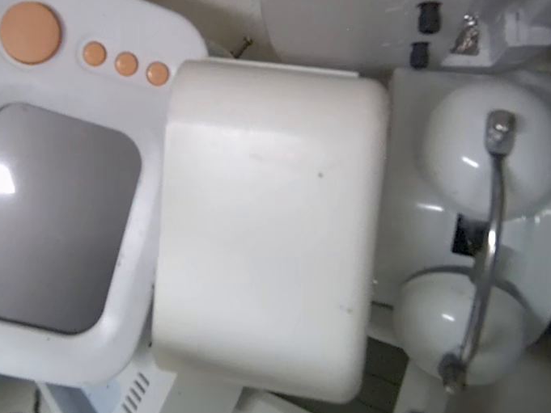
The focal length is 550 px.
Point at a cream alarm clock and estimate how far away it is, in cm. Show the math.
Pixel: (267, 234)
Edges: (250, 385), (283, 69)
Apparent span = sqrt((283 - 250)**2 + (385 - 69)**2) = 318 px
Physical span ~ 6.3 cm
Distance = focal length * physical span / apparent span = 550 * 6.3 / 318 = 10.9 cm
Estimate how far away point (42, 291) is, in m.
0.144
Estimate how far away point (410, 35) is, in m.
0.141
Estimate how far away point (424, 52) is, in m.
0.144
